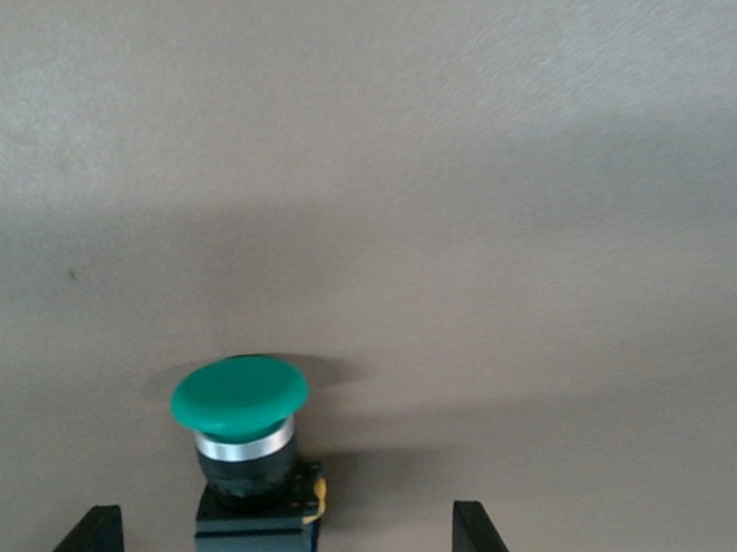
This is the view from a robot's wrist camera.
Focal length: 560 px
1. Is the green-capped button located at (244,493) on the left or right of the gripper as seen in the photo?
left
